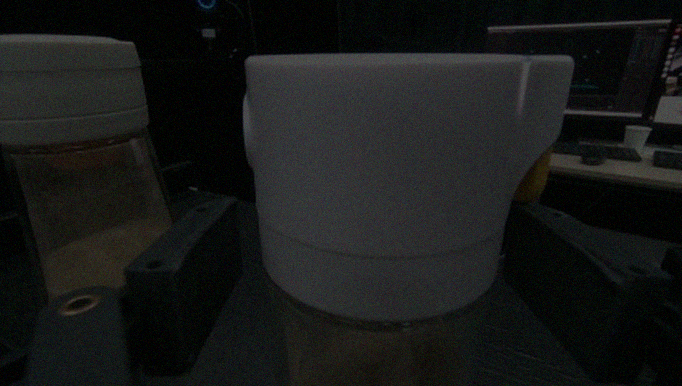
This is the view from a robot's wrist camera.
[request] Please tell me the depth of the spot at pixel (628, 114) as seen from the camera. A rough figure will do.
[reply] 6 ft or so.
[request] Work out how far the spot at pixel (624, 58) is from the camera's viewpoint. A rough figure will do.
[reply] 6 ft or so.
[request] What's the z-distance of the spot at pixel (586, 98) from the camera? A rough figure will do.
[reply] 6 ft or so.
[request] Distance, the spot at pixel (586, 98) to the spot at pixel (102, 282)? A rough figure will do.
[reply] Roughly 8 ft in a straight line.
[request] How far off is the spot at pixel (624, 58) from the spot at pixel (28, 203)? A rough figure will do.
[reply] Just about 8 ft.
